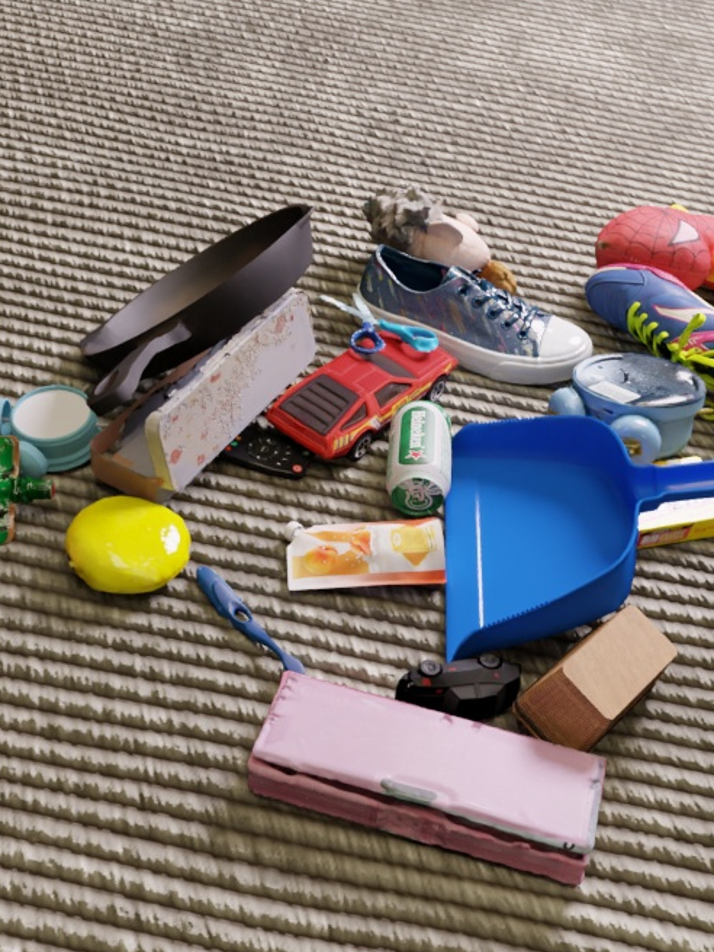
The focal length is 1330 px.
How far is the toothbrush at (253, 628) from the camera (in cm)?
98.0
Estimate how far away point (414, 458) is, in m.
1.085
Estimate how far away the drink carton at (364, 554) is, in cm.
103.9
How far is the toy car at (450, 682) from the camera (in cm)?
94.0
